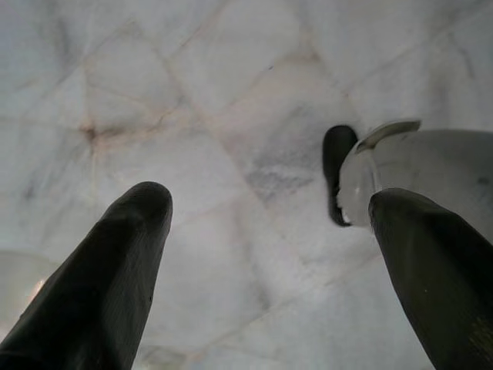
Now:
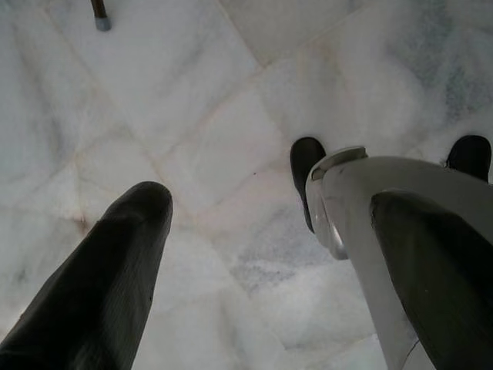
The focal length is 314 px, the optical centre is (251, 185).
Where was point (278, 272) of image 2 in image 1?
[296, 177]
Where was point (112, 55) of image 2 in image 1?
out of view
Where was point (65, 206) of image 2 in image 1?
[73, 115]
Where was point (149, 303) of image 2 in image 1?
on the gripper
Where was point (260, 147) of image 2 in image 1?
[276, 38]
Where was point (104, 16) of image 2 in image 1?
out of view
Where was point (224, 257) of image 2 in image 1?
[238, 162]
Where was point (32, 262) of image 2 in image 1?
[40, 178]
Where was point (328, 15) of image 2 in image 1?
out of view
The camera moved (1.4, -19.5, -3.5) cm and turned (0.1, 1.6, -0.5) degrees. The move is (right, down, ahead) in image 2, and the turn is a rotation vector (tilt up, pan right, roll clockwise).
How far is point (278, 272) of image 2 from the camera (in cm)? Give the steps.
In image 1: (296, 177)
Lens distortion: small
Without the rotation = (296, 177) rotated by (-0.1, -1.6, 0.5) degrees = (287, 178)
Disparity in y = 178 − 272 = -94 px
Pixels from centre = 178 − 185 = -7 px
Depth = (focal length × move down − pixels from centre × move ahead) / disparity = (314 × (-19.5) − (-7) × (-3.5)) / (-94) = (-6123 − 24.5) / (-94) = -6147.5 / (-94) = 65.4 cm
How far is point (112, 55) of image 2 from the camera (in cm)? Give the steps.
In image 1: out of view, so can't triangulate
Depth ≈ 60.0 cm
